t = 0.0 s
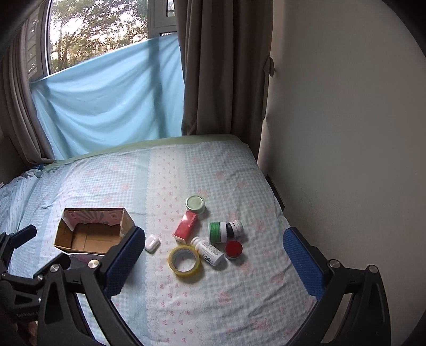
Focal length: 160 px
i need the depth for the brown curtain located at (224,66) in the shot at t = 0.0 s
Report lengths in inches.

Approximately 26.1in.

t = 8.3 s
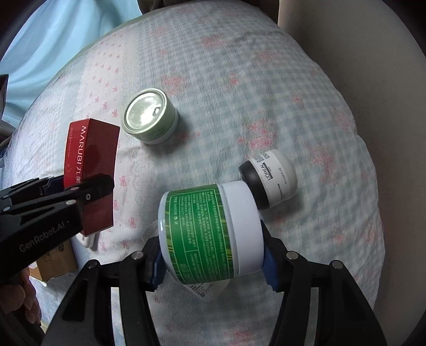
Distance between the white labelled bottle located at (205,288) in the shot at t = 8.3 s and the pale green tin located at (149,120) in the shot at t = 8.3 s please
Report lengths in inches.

Approximately 7.6in.

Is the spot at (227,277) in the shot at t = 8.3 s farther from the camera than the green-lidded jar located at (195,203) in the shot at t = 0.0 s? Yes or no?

No.

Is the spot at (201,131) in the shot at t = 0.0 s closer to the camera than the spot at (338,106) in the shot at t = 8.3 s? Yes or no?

No.

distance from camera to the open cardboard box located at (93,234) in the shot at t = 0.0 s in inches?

Approximately 19.1in.

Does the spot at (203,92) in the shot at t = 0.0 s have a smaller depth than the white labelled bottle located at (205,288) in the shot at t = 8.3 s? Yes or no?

No.

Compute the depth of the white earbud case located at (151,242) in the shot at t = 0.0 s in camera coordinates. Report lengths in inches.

Approximately 18.9in.

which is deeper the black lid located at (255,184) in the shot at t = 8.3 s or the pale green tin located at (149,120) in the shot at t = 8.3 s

The pale green tin.

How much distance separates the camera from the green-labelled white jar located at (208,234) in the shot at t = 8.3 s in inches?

Approximately 3.2in.

